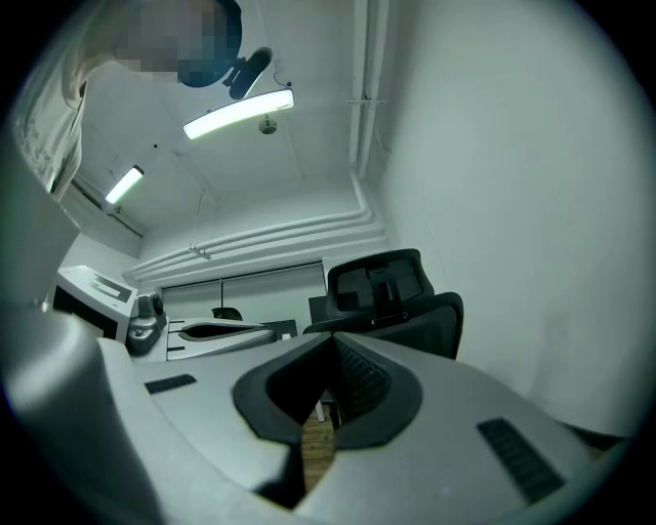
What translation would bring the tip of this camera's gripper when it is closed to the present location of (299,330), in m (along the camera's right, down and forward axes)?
(-0.366, 0.840, 1.729)

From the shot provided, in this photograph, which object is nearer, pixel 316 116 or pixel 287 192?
pixel 316 116

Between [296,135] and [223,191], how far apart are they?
1.411 meters

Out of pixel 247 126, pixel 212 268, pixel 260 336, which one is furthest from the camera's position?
pixel 212 268

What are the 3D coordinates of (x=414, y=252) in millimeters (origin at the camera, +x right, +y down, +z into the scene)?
(233, -20, 393)

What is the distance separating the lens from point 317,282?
6.696ft

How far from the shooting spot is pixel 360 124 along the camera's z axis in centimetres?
130.8

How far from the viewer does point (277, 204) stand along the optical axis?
82.75 inches

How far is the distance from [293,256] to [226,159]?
1.654 m

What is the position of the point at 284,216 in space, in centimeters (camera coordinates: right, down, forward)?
(-61.8, -59.3, 204.2)

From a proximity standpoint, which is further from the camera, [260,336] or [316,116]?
[316,116]

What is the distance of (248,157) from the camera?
1727 millimetres

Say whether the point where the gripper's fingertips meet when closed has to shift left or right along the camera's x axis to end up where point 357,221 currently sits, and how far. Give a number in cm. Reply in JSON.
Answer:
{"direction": "right", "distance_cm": 31.4}

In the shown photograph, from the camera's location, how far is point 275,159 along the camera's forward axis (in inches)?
72.82

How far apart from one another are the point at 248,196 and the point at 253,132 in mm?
952

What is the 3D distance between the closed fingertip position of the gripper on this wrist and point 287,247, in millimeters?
1862

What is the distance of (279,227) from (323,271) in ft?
2.677

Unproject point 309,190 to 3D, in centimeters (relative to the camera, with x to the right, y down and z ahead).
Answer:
(-30.2, -103.7, 217.4)

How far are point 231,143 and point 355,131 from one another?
153.1 cm

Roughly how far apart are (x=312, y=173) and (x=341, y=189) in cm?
51.1

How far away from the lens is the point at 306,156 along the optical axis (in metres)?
1.899

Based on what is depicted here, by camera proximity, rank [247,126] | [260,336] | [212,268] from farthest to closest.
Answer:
1. [212,268]
2. [247,126]
3. [260,336]

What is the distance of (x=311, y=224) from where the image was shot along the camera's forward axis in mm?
1618

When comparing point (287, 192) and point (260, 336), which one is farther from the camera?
point (287, 192)

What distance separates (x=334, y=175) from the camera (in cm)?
224.8

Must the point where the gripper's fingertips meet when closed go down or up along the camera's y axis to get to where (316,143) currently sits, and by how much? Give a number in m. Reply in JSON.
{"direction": "up", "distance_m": 1.595}

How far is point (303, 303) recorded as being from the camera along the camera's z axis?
1.955 metres
